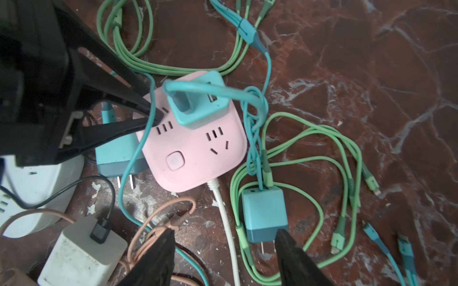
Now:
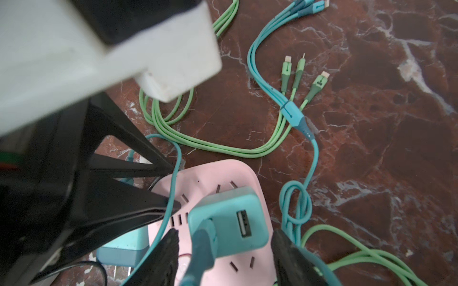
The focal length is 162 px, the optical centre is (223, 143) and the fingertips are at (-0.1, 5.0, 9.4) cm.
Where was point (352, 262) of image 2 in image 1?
[301, 136]
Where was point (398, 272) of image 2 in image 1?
[331, 134]
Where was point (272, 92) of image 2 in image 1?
[227, 13]
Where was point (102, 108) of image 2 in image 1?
[65, 11]
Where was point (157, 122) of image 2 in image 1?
[123, 55]
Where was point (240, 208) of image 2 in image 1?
[206, 80]
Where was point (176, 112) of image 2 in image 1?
[140, 43]
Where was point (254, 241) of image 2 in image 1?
[218, 103]
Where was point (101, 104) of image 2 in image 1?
[63, 7]
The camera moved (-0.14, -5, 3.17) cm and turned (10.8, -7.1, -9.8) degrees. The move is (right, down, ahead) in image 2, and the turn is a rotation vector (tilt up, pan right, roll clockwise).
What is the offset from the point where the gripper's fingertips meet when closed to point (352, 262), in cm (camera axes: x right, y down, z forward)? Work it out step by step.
Same point in image 1: (301, 136)
Lens distortion: small, but non-square pixels can throw off triangulation
Depth by eye: about 13.4 cm
Right of the camera: about 10.8 cm
Down from the camera: about 9.2 cm
From the fingertips = (right, down, depth) - fingertips = (10.8, 9.2, 13.4) - (-0.1, 5.0, 9.4) = (10.9, 4.2, 4.0) cm
Between the fingers? no
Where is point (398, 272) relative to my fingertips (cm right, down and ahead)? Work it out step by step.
Same point in image 1: (331, 134)
Lens distortion: small, but non-square pixels can throw off triangulation
Depth by eye: about 12.6 cm
Right of the camera: about 13.8 cm
Down from the camera: about 9.4 cm
From the fingertips = (right, down, depth) - fingertips = (13.8, 9.4, 12.6) - (-0.1, 5.0, 9.4) = (13.9, 4.4, 3.2) cm
Between the fingers? no
